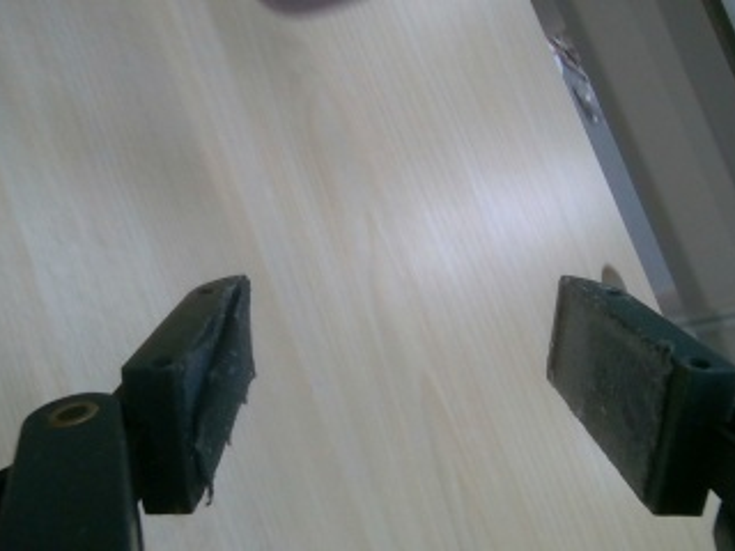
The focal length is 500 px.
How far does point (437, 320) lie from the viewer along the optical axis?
10.74 inches

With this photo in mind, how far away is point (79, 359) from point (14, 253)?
0.038 metres

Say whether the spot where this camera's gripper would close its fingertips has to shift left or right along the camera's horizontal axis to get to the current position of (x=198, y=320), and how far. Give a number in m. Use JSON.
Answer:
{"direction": "left", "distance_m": 0.033}

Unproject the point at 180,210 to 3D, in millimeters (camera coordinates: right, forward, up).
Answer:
(-72, 191, 25)

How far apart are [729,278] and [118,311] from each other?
1.571 metres

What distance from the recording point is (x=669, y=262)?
1.438 metres

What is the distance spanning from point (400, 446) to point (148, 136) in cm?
17.2

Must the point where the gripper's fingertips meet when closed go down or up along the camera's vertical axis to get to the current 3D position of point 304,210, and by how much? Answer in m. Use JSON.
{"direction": "up", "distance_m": 0.037}

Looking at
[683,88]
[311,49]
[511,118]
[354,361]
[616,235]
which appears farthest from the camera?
[683,88]

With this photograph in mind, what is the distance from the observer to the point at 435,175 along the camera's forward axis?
0.308m

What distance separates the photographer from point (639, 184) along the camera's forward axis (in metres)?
1.428

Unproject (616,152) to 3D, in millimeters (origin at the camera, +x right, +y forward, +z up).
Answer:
(723, 1461, 357)

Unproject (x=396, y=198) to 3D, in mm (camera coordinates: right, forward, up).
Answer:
(16, 278, 43)

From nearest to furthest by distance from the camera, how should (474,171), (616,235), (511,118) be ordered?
(474,171), (511,118), (616,235)

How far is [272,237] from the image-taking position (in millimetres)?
216

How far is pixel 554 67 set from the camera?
49.4 cm

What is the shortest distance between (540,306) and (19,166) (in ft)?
1.002

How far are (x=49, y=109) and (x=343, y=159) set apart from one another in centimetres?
13.3

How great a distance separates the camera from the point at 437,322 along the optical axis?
27.2 centimetres

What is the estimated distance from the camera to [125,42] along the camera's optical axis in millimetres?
195

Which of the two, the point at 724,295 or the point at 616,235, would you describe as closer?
the point at 616,235

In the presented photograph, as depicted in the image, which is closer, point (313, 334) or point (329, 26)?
point (313, 334)

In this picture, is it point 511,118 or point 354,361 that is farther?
point 511,118

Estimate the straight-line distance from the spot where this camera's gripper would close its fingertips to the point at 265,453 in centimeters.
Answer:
10.6

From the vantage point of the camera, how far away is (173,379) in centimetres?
6.6

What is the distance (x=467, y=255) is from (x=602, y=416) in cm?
22.4

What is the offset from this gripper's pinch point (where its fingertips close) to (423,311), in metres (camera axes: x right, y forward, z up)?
(0.024, 0.155, -0.013)
